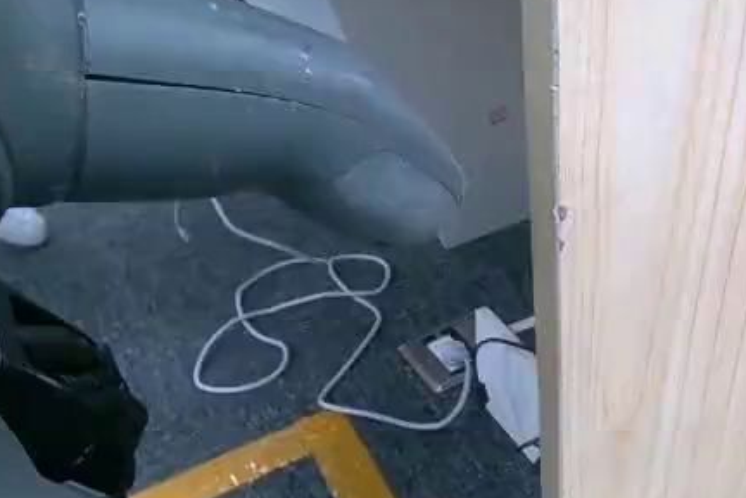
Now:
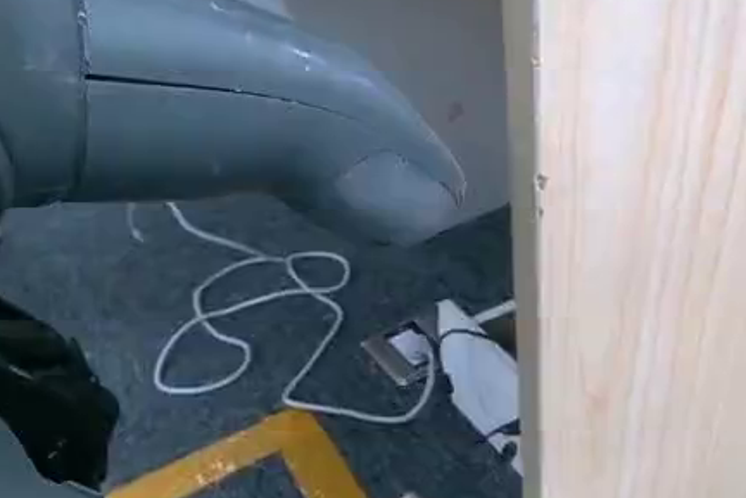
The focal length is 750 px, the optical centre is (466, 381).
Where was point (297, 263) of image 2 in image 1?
[338, 265]
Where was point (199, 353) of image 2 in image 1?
[238, 353]
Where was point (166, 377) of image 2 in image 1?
[205, 376]
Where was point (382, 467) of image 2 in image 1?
[414, 474]
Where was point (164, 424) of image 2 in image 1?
[201, 423]
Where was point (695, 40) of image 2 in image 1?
[733, 55]
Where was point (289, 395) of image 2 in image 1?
[324, 397]
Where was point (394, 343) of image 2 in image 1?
[432, 348]
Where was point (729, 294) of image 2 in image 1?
out of view
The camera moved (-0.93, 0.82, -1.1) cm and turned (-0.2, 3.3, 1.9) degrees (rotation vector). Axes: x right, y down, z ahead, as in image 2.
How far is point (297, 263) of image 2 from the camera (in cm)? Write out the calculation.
Match in image 1: (338, 265)
Lens distortion: small
With the camera's turn undone = (338, 265) rotated by (0.2, -3.3, -1.9) degrees = (289, 266)
Parallax in x = 289 - 297 = -8 px, too small to triangulate
Estimated depth ~ 131.3 cm
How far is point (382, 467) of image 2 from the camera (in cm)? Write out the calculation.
Match in image 1: (414, 474)
Lens distortion: small
With the camera's turn undone = (414, 474) rotated by (0.2, -3.3, -1.9) degrees = (374, 474)
Parallax in x = 374 - 382 = -8 px, too small to triangulate
Estimated depth ~ 99.7 cm
